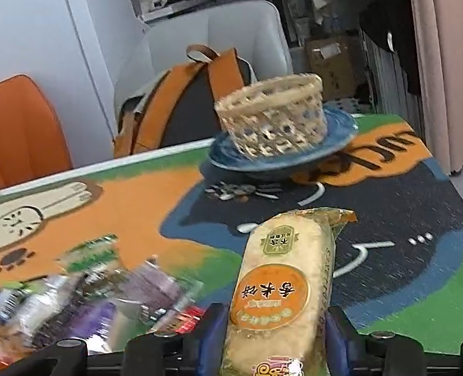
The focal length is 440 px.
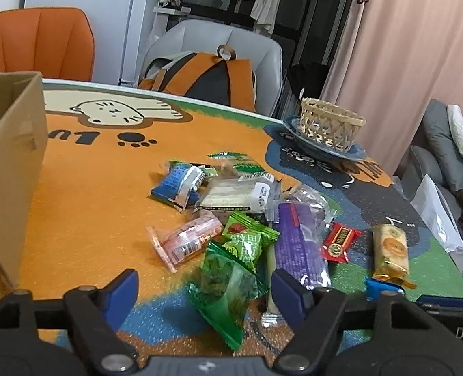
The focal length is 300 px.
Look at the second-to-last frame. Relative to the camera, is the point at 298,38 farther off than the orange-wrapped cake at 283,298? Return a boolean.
True
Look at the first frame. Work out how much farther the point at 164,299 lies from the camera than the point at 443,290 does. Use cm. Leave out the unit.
4.7
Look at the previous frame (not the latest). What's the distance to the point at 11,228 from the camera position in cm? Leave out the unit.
52.3
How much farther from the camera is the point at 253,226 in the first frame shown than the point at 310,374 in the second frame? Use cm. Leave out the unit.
31.8
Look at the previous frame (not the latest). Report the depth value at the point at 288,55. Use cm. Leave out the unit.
83.9
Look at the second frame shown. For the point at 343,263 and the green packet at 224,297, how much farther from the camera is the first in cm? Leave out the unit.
10.5
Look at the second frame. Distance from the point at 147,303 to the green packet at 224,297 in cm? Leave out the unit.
5.4
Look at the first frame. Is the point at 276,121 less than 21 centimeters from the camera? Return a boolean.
False
